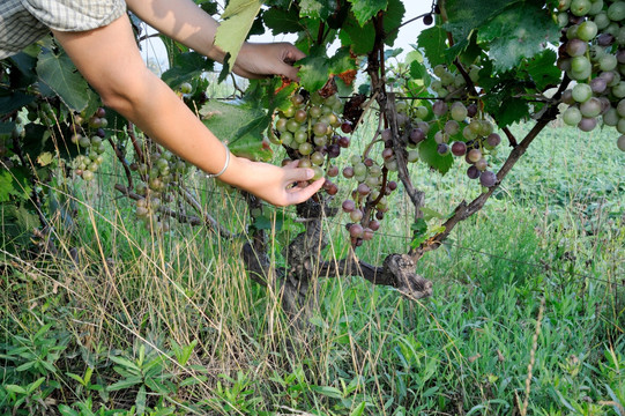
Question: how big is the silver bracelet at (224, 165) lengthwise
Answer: 5.7 centimeters

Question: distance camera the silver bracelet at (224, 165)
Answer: 167.8 centimeters

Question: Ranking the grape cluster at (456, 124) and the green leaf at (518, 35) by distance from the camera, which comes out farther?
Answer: the grape cluster

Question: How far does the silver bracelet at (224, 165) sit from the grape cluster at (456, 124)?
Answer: 43.5 centimeters

